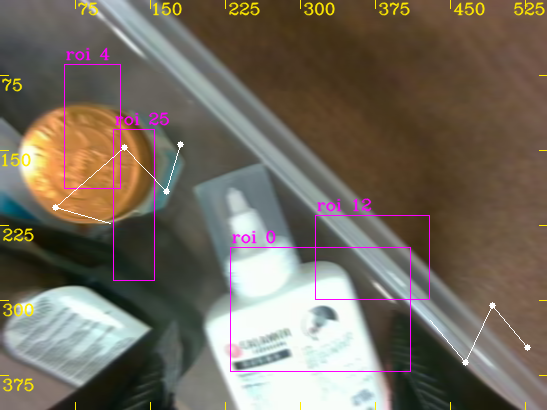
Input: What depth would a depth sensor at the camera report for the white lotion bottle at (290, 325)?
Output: 13.8cm
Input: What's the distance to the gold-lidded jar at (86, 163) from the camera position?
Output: 11.7cm
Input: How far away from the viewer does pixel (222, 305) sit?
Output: 14.4cm
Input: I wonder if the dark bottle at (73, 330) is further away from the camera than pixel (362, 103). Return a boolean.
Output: false
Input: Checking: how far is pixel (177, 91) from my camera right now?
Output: 16.9cm
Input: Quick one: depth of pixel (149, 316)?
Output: 13.6cm
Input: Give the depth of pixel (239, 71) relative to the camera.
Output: 16.8cm
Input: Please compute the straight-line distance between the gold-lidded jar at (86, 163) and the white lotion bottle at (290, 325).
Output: 9.0cm
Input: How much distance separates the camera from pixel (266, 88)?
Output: 16.9cm
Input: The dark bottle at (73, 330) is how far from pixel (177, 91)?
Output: 10.8cm
